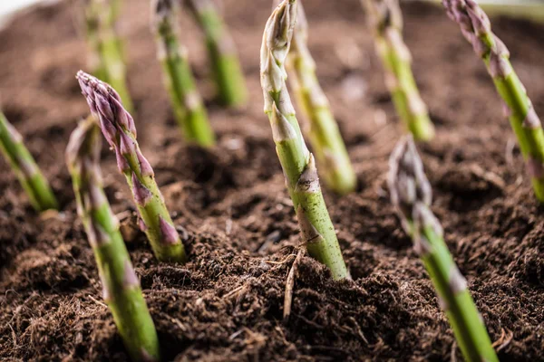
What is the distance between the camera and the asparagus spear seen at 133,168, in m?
0.37 m

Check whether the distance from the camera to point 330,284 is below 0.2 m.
no

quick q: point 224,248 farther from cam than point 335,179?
no

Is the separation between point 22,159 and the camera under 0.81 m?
yes

